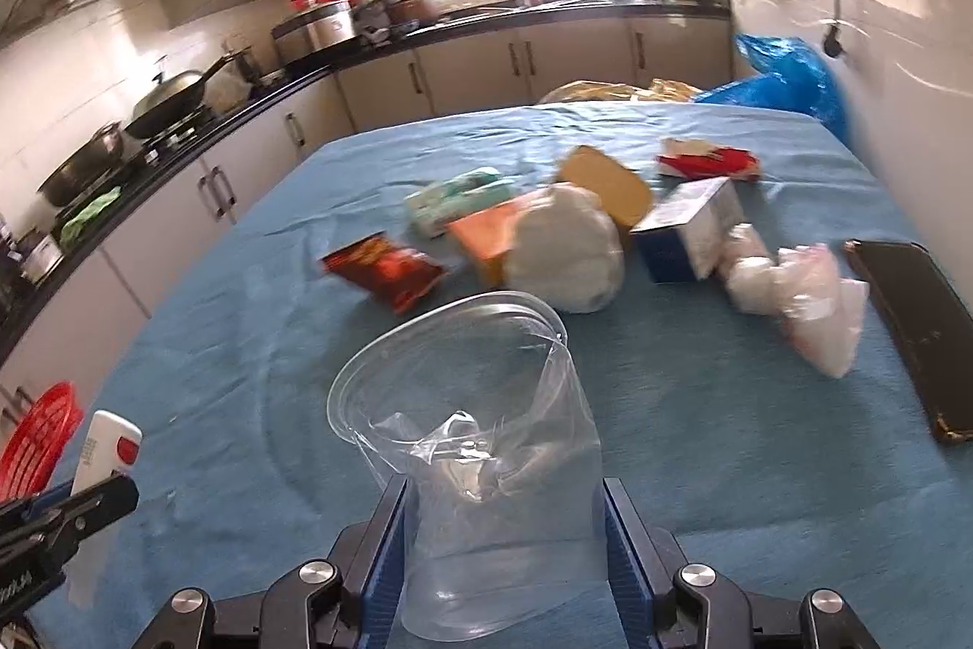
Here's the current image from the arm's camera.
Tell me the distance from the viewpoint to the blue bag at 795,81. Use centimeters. approx. 54.0 centimeters
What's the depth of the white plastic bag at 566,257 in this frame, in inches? approx. 8.4 inches
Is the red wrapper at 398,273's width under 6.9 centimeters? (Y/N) Y
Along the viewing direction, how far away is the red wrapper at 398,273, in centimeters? approx. 25.9 centimeters
